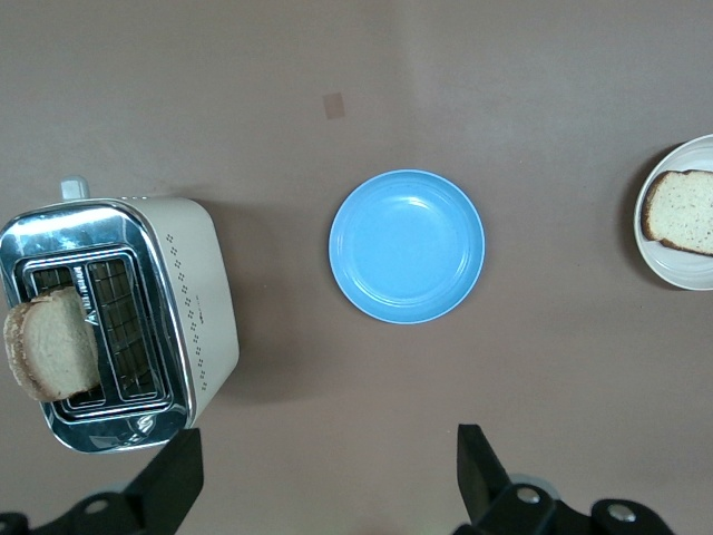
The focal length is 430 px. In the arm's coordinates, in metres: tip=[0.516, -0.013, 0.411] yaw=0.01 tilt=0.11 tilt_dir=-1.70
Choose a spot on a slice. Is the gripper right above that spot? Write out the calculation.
Slice: pixel (50, 342)
Where the gripper would land: (356, 259)
Offset right in the image ≈ -0.272 m
Offset up in the image ≈ -0.039 m
Image right, in the arm's axes = (cos(yaw), sin(yaw)) = (cos(0.01), sin(0.01)) = (1.000, 0.010)
Image up, in the arm's axes = (-sin(yaw), cos(yaw)) = (-0.010, 1.000)
Move = offset right × image right + offset up × image up = -0.272 × (1.000, 0.010) + (-0.039) × (-0.010, 1.000) = (-0.272, -0.042) m
Target = tip + move = (0.516, -0.013) + (-0.272, -0.042) = (0.244, -0.055) m
Distance to move = √((-0.272)² + (-0.042)²) = 0.275 m
Lined up (within 0.02 m)? 0.275 ≥ 0.02, so no
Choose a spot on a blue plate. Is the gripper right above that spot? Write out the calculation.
Blue plate: pixel (407, 239)
Where the gripper would land: (356, 259)
Offset right in the image ≈ 0.066 m
Offset up in the image ≈ 0.026 m
Image right, in the arm's axes = (cos(yaw), sin(yaw)) = (cos(0.01), sin(0.01)) = (1.000, 0.010)
Image up, in the arm's axes = (-sin(yaw), cos(yaw)) = (-0.010, 1.000)
Move = offset right × image right + offset up × image up = 0.066 × (1.000, 0.010) + 0.026 × (-0.010, 1.000) = (0.066, 0.027) m
Target = tip + move = (0.516, -0.013) + (0.066, 0.027) = (0.582, 0.014) m
Distance to move = √(0.066² + 0.027²) = 0.071 m
Lined up (within 0.02 m)? 0.071 ≥ 0.02, so no
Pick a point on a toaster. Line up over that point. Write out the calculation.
Toaster: pixel (139, 256)
Where the gripper would land: (356, 259)
Offset right in the image ≈ -0.195 m
Offset up in the image ≈ 0.034 m
Image right, in the arm's axes = (cos(yaw), sin(yaw)) = (cos(0.01), sin(0.01)) = (1.000, 0.010)
Image up, in the arm's axes = (-sin(yaw), cos(yaw)) = (-0.010, 1.000)
Move = offset right × image right + offset up × image up = -0.195 × (1.000, 0.010) + 0.034 × (-0.010, 1.000) = (-0.195, 0.032) m
Target = tip + move = (0.516, -0.013) + (-0.195, 0.032) = (0.321, 0.019) m
Distance to move = √((-0.195)² + 0.032²) = 0.198 m
Lined up to begin with (within 0.02 m)? 0.198 ≥ 0.02, so no
